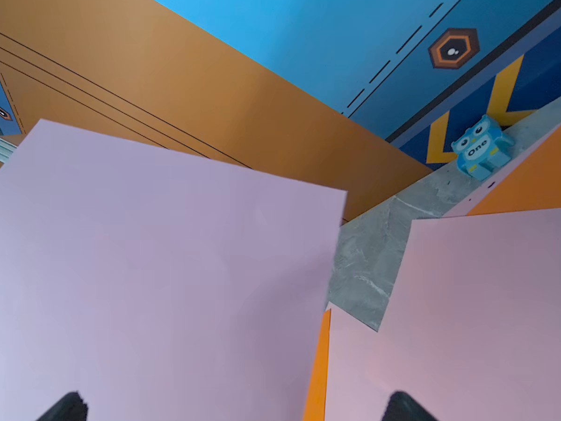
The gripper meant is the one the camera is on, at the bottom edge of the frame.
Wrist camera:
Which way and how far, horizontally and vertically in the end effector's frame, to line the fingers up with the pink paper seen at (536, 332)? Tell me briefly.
Go 25.0 cm right and 10.1 cm down.
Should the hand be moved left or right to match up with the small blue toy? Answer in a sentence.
Horizontally, the small blue toy is offset from the gripper to the right.
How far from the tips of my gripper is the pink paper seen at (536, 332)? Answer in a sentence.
The gap between the jaw tips and the pink paper seen at (536, 332) is about 30.3 cm.
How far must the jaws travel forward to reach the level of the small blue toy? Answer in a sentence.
The axial distance from the jaws to the small blue toy is 31.2 cm.
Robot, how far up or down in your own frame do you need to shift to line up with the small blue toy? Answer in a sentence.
In the gripper frame, the vertical correction needed to align with the small blue toy is 0.5 cm up.
